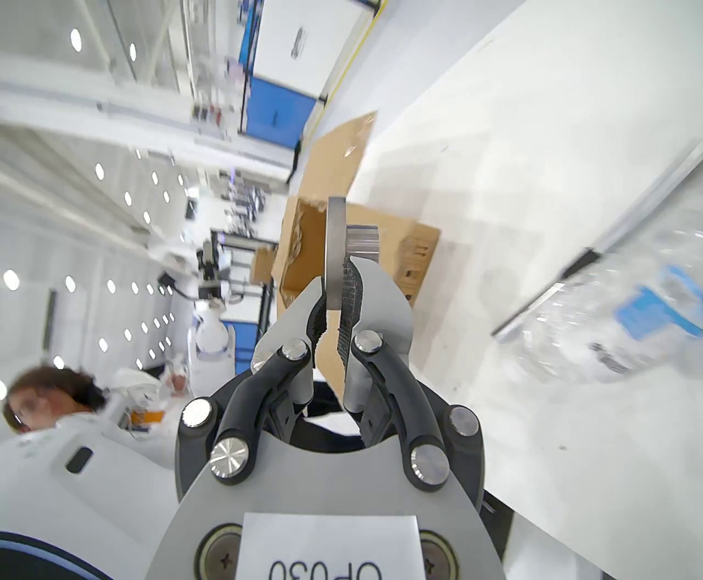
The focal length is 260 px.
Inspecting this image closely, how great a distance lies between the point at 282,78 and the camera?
3242 millimetres

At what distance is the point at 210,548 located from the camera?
5.3 cm

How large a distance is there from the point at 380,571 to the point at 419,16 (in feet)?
8.061

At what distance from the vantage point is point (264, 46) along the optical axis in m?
2.831

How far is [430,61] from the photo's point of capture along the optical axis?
1460mm

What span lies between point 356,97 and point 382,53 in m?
0.482

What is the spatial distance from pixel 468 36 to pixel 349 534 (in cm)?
182.8

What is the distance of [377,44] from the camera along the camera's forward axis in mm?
2171

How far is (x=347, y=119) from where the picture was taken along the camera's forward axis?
2633 mm

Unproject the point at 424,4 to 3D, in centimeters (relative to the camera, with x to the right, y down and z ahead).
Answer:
(57.4, -182.4, 154.8)

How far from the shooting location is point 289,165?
4652 millimetres

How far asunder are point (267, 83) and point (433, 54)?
9.006 ft

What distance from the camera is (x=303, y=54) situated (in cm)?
287.3

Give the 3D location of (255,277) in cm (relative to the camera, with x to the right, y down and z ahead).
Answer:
(-54.0, -3.4, 169.5)

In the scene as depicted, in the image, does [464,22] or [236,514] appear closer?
[236,514]

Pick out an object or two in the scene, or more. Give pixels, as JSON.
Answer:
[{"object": "clear bottle", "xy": [604, 324]}, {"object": "round metal disc", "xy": [335, 232]}, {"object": "thin rod", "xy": [584, 262]}]

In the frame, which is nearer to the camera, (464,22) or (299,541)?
(299,541)
